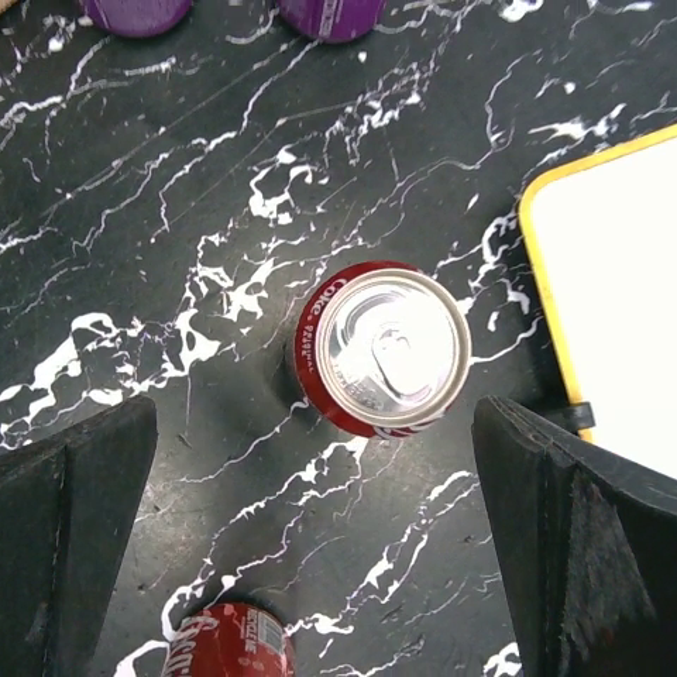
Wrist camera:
Input: Find: distance between gripper tips and the purple soda can at pixel (342, 21). Report lengths in inches. Tell me briefly.
Output: 9.0 inches from the fingertips.
Input: What's the remaining forward stroke to the whiteboard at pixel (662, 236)? Report lengths in inches. Tell me briefly.
Output: 4.9 inches along the approach axis.
Input: left or right of the gripper, the whiteboard? Answer in a sentence.
Output: For the whiteboard, it's right.
Input: The gripper needs to line up with the red can at pixel (380, 346); what side-to-side move does that take? Report lengths in inches. Answer in a sentence.
Output: My estimate is 0.8 inches to the right.
Input: Along the approach vector, what's the offset from the TCP to the red can at pixel (380, 346)? Report lengths in inches. Tell me briefly.
Output: Roughly 1.4 inches.
